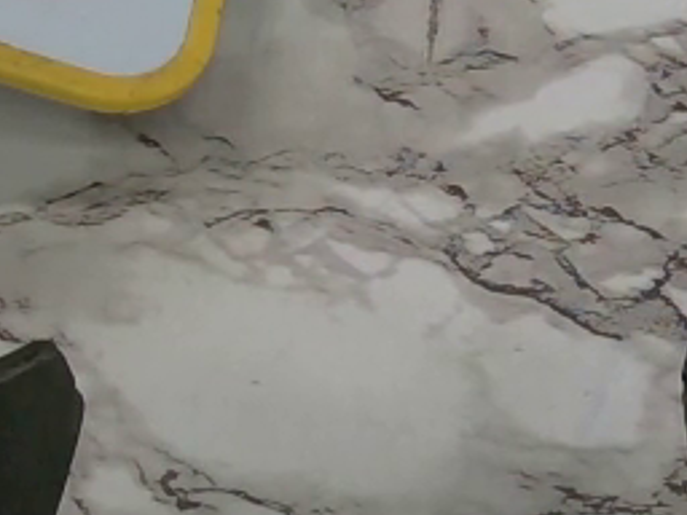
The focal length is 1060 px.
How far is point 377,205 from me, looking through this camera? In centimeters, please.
Close to 21.8 cm.
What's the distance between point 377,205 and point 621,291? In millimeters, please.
Straight line: 53 mm.
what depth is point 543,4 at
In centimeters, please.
It's 23.5 cm away.
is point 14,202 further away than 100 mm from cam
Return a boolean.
true
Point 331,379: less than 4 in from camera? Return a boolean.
false
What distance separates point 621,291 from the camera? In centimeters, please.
Close to 19.9 cm.
